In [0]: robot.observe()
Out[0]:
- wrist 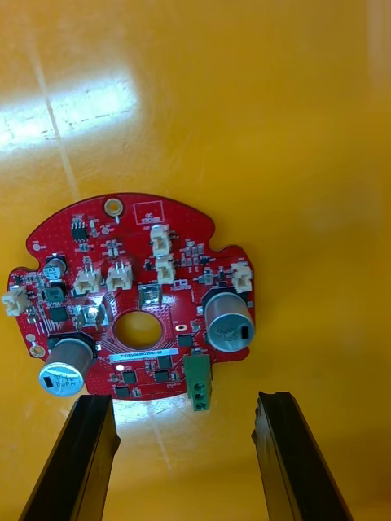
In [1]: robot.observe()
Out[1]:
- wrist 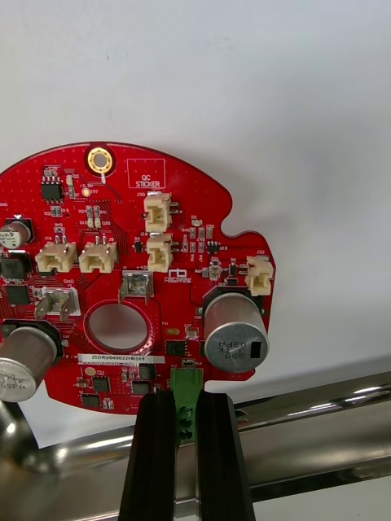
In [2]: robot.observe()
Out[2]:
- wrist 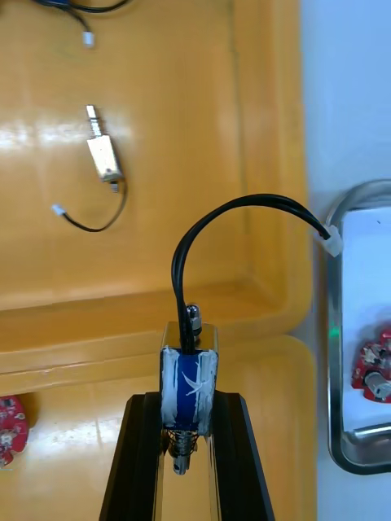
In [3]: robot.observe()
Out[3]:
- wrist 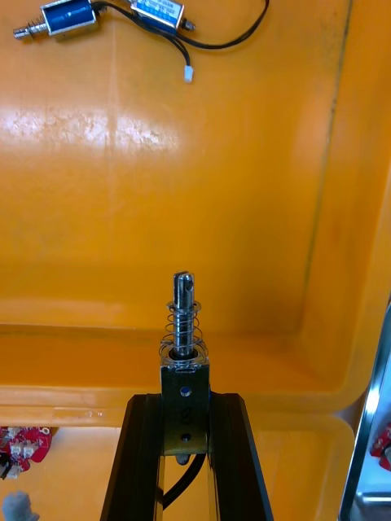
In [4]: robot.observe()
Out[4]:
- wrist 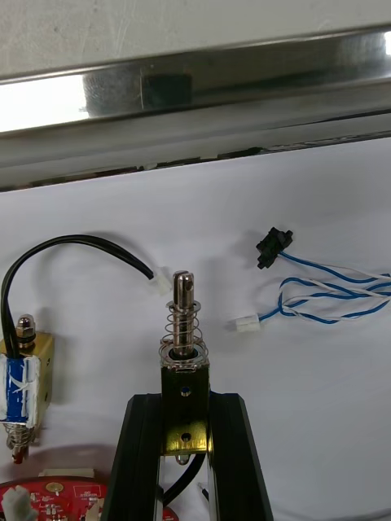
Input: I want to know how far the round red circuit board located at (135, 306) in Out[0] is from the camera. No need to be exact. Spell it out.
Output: Twelve centimetres
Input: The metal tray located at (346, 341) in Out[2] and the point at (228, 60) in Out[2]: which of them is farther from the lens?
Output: The metal tray located at (346, 341) in Out[2]
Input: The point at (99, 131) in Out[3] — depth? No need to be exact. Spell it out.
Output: Twenty-two centimetres
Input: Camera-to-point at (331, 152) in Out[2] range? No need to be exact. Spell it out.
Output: Twenty-five centimetres
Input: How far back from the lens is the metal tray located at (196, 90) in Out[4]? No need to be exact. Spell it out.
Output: Seven centimetres
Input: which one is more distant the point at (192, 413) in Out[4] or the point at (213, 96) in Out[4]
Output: The point at (192, 413) in Out[4]
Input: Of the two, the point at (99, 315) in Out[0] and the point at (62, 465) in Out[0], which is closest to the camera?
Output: The point at (62, 465) in Out[0]
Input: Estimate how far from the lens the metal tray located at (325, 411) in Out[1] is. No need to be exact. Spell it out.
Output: Fourteen centimetres
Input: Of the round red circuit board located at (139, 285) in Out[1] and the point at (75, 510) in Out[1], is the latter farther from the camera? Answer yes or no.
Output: Yes
